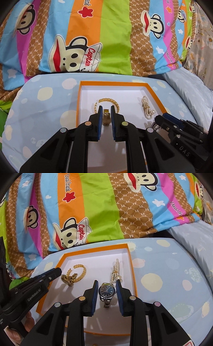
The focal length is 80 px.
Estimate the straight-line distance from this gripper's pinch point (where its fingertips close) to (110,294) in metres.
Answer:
0.023

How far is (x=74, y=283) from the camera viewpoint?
0.627 ft

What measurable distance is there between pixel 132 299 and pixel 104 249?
0.182 metres

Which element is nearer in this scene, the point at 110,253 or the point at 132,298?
the point at 132,298

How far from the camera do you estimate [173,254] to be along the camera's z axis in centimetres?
18.5

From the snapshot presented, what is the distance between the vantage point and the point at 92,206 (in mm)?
297

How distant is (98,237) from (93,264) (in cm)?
14.7

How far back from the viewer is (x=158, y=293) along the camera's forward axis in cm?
12.7

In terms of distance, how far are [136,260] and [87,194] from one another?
0.373 metres

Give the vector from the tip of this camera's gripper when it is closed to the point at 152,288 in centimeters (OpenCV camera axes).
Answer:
(8.8, 1.5, 0.9)

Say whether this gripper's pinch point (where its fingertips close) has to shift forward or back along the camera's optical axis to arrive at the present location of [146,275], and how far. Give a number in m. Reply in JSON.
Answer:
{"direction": "forward", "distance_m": 0.035}

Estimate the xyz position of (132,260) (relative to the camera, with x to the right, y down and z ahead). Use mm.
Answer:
(66, -6, 209)

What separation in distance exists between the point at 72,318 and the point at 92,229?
35.5 cm

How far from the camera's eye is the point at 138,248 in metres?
0.238

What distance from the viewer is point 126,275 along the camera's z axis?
0.177 m

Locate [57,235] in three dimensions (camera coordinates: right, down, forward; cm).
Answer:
(-24.0, -13.2, 33.6)

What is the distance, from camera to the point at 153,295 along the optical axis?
127 mm

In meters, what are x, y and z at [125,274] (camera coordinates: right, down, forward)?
(0.040, 0.026, 0.180)

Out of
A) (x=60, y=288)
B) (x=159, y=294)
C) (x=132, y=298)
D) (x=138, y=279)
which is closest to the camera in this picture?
(x=132, y=298)

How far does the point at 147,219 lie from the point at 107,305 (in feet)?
1.038

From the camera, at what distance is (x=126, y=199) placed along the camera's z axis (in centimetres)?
28.5

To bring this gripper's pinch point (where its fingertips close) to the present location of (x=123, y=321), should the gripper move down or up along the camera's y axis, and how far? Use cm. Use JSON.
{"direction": "down", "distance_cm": 6.1}

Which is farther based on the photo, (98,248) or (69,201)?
(69,201)

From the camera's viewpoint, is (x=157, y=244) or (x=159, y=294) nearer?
(x=159, y=294)

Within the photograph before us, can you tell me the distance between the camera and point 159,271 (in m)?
0.162

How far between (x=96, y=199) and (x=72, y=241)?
8.91 inches

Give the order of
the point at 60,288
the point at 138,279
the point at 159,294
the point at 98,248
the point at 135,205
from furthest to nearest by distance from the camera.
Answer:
the point at 135,205 → the point at 98,248 → the point at 60,288 → the point at 138,279 → the point at 159,294
